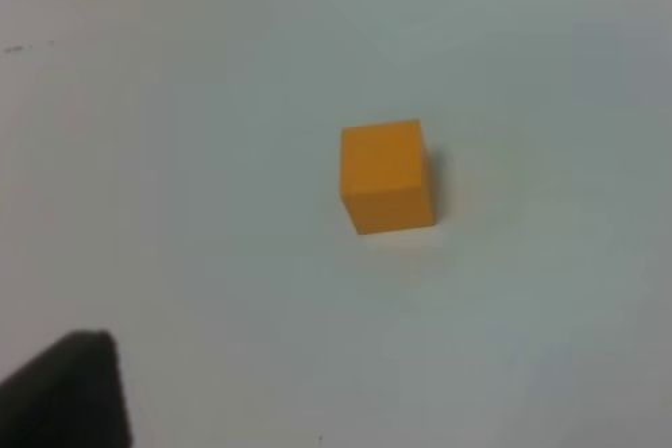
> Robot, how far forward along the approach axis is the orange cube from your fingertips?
20.2 cm in the pointing direction.
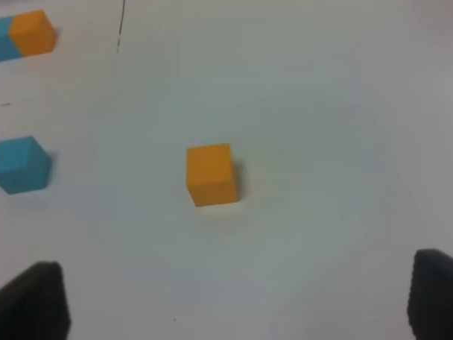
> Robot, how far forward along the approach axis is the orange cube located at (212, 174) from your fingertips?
20.3 cm in the pointing direction.
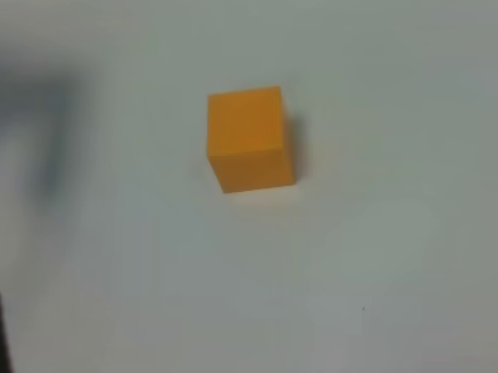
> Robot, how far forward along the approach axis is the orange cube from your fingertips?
20.4 cm in the pointing direction.
